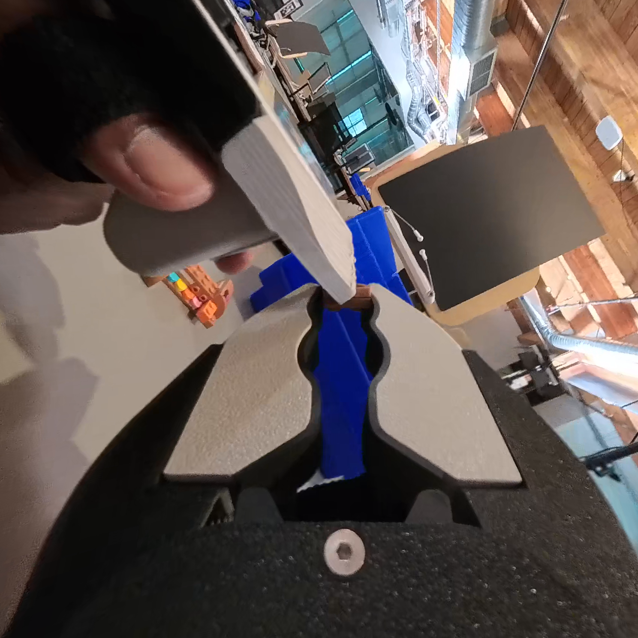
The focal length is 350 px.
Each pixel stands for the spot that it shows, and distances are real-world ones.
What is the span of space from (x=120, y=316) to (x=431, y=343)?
175mm

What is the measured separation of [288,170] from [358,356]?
213 millimetres

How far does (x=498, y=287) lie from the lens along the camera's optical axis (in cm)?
64.9

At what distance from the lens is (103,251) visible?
210 mm

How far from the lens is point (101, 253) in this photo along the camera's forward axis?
0.209m

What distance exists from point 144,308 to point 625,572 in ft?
0.756

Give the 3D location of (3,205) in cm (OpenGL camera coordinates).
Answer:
(-9.9, 3.6, -11.6)

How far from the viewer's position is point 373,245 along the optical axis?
37.7 centimetres

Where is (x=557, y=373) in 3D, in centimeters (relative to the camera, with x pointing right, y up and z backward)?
(115.3, -25.9, -158.6)

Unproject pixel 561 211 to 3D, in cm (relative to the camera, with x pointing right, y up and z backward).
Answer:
(51.4, 22.9, -68.5)

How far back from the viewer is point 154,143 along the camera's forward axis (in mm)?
79

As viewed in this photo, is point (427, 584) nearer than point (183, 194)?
Yes

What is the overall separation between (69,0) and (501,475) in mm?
126

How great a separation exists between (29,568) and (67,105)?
140 millimetres

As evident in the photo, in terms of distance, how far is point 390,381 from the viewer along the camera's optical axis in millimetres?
84

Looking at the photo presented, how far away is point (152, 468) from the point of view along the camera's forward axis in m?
0.067

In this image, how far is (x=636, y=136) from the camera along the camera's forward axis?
2718mm

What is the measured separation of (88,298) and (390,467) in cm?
18.2

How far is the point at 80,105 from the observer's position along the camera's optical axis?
0.238 feet
